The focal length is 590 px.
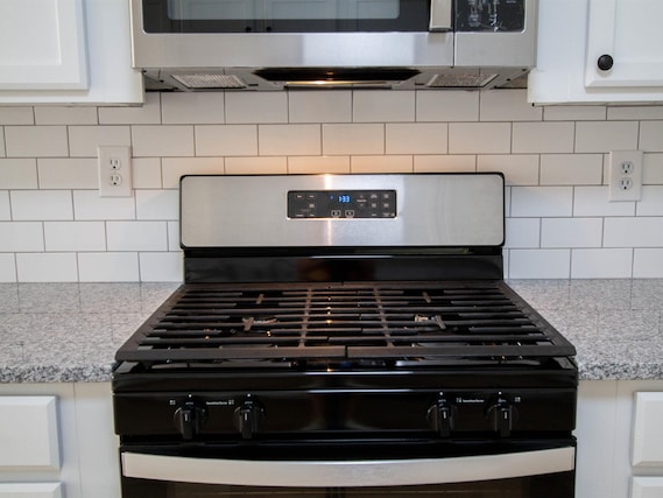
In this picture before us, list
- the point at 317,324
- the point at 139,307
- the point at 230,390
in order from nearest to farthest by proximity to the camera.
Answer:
the point at 230,390 < the point at 317,324 < the point at 139,307

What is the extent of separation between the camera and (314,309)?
118 centimetres

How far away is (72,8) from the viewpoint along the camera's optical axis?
112 centimetres

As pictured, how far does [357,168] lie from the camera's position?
1466 millimetres

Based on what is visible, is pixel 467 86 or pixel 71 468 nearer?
pixel 71 468

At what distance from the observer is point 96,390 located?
37.7 inches

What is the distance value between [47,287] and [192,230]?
0.40 metres

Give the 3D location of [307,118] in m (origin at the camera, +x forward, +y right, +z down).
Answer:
(1.45, -0.06, -0.32)

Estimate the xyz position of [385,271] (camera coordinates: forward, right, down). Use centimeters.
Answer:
(142, 13, 5)

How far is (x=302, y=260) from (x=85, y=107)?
648 mm

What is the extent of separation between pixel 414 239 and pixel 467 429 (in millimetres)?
579

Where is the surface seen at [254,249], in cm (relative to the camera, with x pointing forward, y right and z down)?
(142, -19, 0)

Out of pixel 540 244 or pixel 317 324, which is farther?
pixel 540 244

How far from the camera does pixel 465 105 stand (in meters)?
1.44

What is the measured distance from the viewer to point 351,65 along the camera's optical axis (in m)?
1.10

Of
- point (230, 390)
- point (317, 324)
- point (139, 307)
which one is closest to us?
point (230, 390)

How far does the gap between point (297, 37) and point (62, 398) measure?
0.75 metres

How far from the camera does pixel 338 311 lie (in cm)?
116

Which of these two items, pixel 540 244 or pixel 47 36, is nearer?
pixel 47 36

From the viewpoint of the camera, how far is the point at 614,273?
58.7 inches

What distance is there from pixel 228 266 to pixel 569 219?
2.83ft

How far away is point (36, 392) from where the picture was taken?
957 mm

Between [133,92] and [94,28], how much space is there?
0.14 meters
